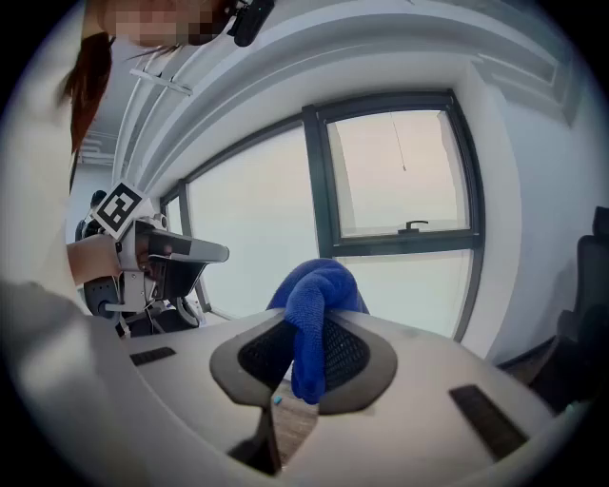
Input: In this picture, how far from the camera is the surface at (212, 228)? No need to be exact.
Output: 125 cm.
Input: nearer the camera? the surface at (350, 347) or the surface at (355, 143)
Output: The surface at (350, 347).
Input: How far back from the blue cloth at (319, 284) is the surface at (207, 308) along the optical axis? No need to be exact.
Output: 144 cm.
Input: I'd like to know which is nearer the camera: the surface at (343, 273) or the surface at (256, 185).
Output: The surface at (343, 273).
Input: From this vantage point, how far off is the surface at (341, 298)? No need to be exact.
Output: 10 cm.
